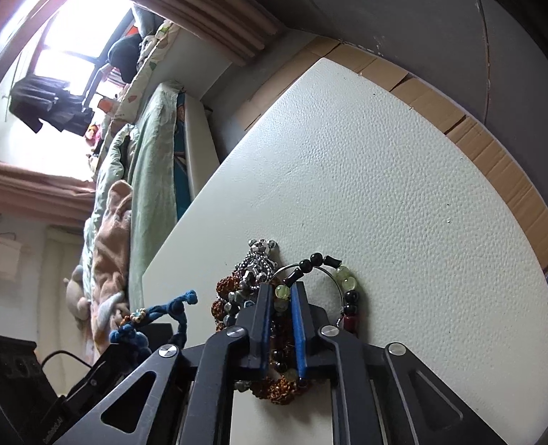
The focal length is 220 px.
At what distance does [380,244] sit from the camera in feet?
0.341

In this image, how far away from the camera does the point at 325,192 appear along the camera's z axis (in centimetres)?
13.4

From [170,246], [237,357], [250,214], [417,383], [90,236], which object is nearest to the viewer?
[417,383]

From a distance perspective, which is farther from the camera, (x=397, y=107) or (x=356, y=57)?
(x=356, y=57)

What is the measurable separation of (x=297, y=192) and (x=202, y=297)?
140 millimetres

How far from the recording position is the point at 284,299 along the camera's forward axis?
112mm

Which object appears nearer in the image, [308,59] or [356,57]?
[356,57]

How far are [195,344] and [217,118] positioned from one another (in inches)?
55.72

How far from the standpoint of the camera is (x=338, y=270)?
113 mm

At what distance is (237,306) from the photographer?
139 millimetres

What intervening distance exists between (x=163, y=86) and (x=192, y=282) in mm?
1371

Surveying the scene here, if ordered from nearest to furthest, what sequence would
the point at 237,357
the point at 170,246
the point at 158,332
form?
the point at 237,357 → the point at 158,332 → the point at 170,246

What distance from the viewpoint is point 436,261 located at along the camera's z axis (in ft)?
0.266

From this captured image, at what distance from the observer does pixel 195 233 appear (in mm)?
237

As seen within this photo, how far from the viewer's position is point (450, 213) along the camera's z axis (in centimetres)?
8.0

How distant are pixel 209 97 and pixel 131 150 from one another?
92.4 cm

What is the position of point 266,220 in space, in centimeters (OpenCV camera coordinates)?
(-0.6, -0.2, 16.5)

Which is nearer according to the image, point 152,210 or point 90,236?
point 152,210

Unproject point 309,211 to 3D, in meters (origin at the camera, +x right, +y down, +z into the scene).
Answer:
(0.023, -0.007, 0.140)

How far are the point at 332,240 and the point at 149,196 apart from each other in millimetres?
533

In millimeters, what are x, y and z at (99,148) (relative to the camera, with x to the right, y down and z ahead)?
(-1743, -761, 1598)

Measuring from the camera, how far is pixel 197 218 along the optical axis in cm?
24.0

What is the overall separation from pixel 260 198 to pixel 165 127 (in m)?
0.843
